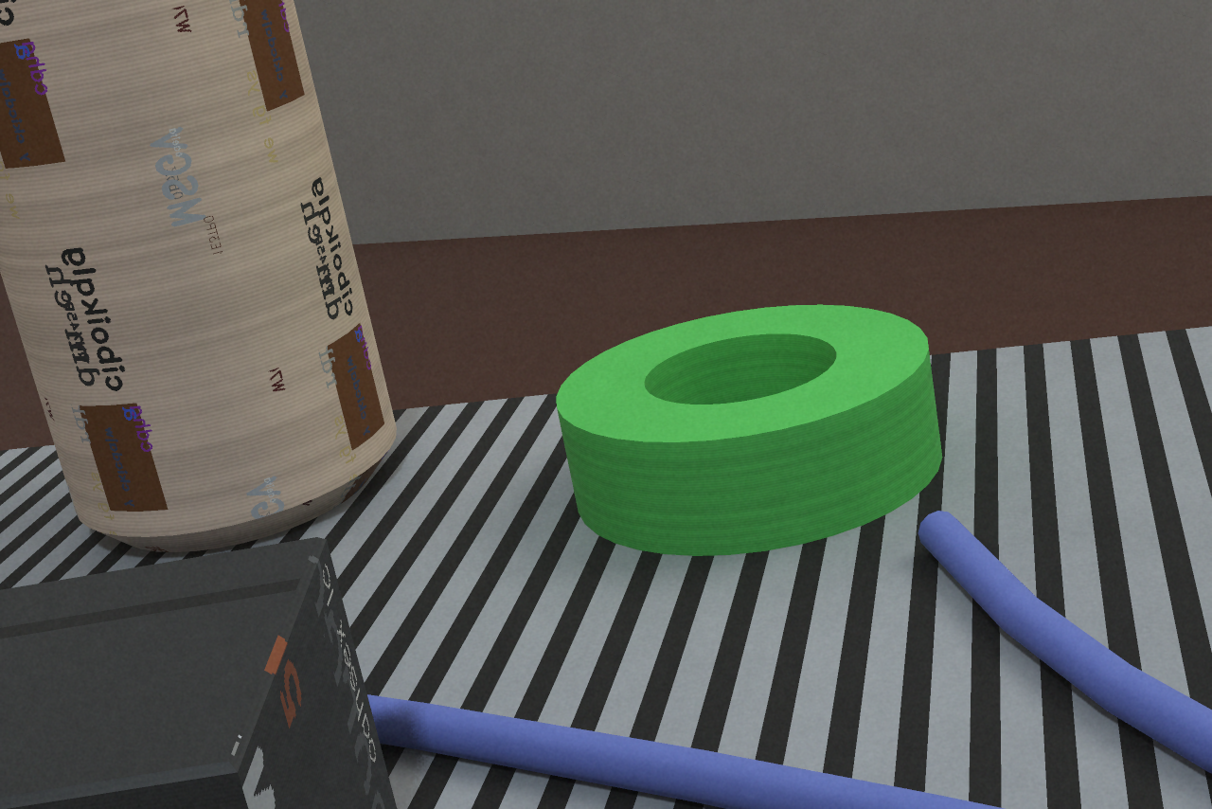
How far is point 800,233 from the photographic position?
3.199m

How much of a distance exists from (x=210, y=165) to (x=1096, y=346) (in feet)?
0.529

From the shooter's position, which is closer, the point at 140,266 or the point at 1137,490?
the point at 1137,490

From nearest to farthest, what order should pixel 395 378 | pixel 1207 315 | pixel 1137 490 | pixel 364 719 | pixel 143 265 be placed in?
pixel 364 719, pixel 1137 490, pixel 143 265, pixel 1207 315, pixel 395 378

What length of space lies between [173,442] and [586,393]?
7.0 centimetres

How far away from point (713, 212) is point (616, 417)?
312.8 cm

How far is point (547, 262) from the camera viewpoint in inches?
131.28

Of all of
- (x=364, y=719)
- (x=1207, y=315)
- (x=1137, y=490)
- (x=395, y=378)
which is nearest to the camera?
(x=364, y=719)

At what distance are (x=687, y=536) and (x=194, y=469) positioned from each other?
0.087 m

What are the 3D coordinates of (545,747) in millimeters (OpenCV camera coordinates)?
(-7, 42, 211)

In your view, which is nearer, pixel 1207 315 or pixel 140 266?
pixel 140 266

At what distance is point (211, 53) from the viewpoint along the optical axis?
27.6cm

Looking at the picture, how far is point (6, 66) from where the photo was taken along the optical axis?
27.1cm

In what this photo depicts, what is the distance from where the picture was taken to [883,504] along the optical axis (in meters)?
0.266

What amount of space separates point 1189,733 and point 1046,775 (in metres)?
0.016

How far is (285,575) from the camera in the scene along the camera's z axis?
0.610 ft

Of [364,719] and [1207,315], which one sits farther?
[1207,315]

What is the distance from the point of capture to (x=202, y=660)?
0.170 metres

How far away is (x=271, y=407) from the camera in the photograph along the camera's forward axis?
0.293m

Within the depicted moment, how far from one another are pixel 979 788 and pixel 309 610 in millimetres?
78

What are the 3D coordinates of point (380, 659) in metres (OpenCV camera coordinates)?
(-0.033, 0.037, 0.252)

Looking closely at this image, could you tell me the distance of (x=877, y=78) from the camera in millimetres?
3123

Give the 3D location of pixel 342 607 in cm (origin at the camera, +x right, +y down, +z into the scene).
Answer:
(-3.0, 2.3, 19.7)
